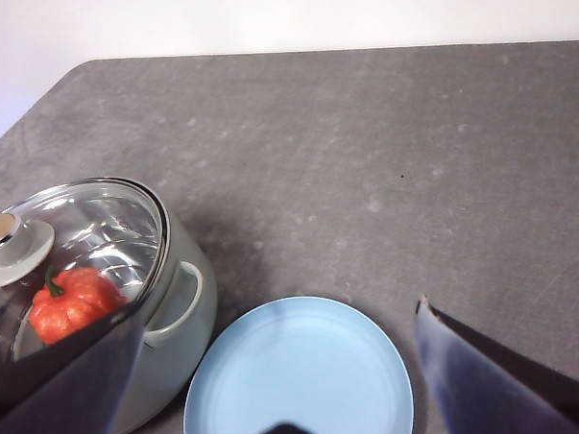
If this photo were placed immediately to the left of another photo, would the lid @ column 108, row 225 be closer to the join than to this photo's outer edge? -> no
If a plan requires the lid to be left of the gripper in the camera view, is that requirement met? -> yes
